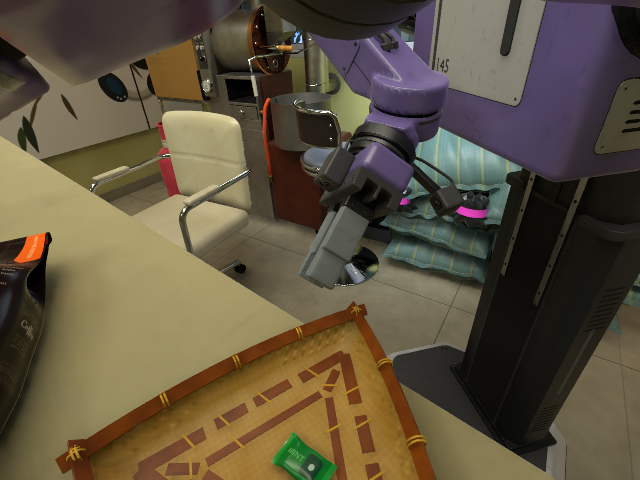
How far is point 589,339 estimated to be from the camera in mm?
588

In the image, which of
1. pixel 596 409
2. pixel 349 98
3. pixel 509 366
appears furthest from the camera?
pixel 349 98

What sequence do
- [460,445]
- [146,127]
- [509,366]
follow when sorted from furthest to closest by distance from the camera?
[146,127] → [509,366] → [460,445]

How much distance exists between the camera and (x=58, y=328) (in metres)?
0.38

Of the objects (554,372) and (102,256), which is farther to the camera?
(554,372)

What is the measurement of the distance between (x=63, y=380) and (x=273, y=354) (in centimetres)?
20.1

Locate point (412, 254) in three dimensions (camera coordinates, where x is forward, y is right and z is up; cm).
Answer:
(169.6, 46.2, -7.2)

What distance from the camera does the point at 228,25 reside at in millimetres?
1728

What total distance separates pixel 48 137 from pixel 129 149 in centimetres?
54.3

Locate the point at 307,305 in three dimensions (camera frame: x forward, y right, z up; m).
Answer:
(1.563, -0.058, -0.301)

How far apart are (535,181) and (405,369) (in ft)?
2.04

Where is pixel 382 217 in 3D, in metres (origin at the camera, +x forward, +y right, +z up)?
(1.863, 0.343, 0.123)

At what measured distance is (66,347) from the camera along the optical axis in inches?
13.93

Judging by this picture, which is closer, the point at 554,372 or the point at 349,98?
the point at 554,372

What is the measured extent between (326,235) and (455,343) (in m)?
1.23

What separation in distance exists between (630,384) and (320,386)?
1.42 m

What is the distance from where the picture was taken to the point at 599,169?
324 mm

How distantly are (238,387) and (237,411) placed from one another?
0.02 meters

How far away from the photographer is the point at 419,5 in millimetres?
101

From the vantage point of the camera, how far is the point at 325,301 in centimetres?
158.0

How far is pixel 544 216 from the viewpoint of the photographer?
1.872ft

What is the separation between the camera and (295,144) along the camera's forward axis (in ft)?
5.73

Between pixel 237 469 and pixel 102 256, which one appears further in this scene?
pixel 102 256
